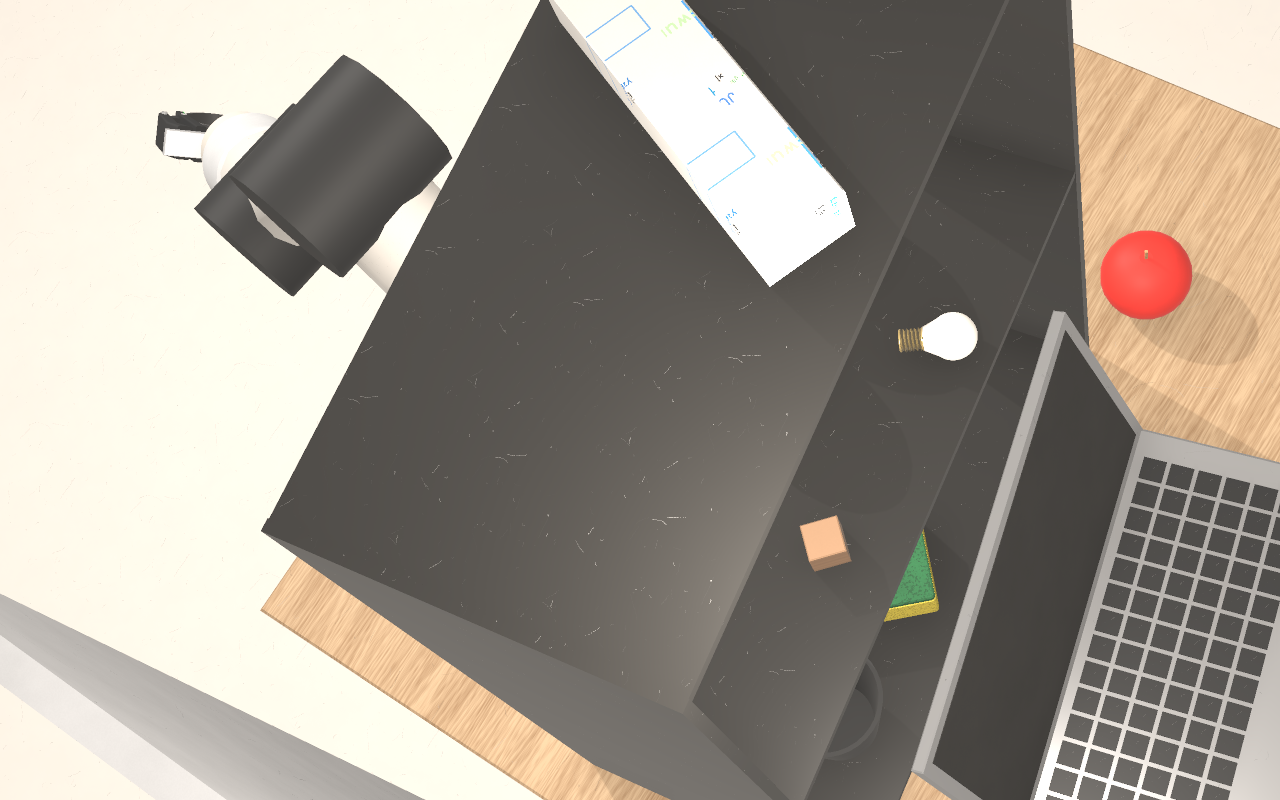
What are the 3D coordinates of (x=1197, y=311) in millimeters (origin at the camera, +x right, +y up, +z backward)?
(404, 64, -1365)

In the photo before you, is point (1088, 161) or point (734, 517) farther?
point (1088, 161)

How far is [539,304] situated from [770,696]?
1.020ft

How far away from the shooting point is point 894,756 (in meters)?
1.296

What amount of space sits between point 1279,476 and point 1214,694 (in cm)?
16.0

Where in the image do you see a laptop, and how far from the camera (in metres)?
(1113, 612), 1.289 metres

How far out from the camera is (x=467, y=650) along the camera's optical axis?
36.68 inches

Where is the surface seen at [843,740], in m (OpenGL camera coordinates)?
(0.141, -0.236, -1.304)

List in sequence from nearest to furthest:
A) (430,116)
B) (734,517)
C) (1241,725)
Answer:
(734,517) < (1241,725) < (430,116)

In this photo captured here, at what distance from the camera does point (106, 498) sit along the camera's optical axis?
2.570 meters

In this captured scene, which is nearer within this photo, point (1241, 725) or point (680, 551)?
point (680, 551)

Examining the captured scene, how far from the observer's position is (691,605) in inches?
30.50

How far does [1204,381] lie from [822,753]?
488 mm

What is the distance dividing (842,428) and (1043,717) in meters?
0.294

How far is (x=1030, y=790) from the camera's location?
1249 mm

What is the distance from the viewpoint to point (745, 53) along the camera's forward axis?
2.832 ft

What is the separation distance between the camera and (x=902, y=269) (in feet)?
3.660

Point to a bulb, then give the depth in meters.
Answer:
[942, 337], 1.067 meters

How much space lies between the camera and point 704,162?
0.808 m
